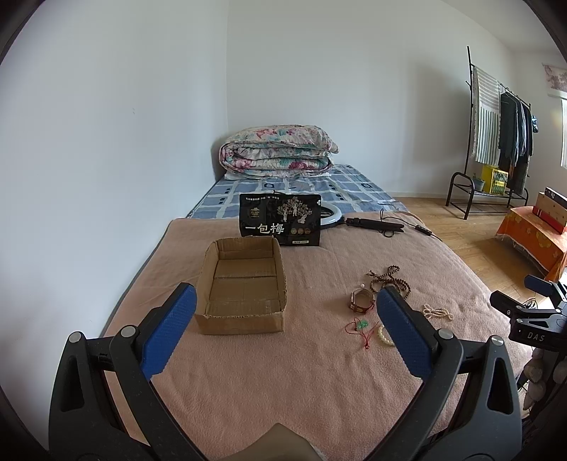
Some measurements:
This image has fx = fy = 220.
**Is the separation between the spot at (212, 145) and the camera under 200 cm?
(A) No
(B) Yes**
B

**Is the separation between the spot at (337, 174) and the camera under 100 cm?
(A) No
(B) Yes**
A

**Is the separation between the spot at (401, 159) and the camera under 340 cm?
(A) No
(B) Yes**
B

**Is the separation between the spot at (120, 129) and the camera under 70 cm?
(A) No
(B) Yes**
B

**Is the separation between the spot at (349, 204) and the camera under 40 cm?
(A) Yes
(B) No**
B

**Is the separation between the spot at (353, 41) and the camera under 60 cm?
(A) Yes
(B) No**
B

